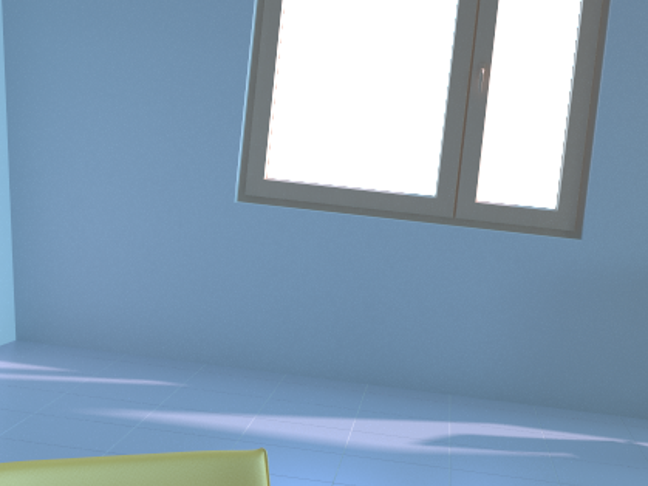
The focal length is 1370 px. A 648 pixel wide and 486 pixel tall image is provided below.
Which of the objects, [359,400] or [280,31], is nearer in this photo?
[359,400]

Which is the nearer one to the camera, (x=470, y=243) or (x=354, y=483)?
(x=354, y=483)

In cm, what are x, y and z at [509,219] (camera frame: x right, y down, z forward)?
(78, -10, 584)

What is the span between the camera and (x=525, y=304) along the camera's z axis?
5.80 m

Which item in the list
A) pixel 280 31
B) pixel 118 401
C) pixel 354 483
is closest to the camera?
pixel 354 483

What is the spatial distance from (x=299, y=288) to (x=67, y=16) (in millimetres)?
1548

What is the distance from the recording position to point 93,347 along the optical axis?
5.99 metres

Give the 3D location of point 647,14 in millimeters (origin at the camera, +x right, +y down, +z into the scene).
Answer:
(1323, -936, 5675)

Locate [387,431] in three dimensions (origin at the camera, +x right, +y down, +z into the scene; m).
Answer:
(0.23, 0.68, 4.99)

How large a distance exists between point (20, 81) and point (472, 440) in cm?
252

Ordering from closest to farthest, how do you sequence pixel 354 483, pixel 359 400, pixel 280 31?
pixel 354 483 → pixel 359 400 → pixel 280 31

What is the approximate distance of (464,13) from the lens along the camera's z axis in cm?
580

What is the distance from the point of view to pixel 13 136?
596 centimetres

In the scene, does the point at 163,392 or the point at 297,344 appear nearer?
the point at 163,392

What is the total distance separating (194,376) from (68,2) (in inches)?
67.4

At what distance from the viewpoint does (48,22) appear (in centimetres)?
591

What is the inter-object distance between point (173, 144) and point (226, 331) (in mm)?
840

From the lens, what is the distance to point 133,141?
5907 millimetres

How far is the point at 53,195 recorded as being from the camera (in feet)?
19.5

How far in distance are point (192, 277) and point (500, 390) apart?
140 centimetres

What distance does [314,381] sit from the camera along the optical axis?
229 inches

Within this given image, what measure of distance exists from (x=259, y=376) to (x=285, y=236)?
0.61 m

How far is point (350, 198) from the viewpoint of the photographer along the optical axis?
232 inches
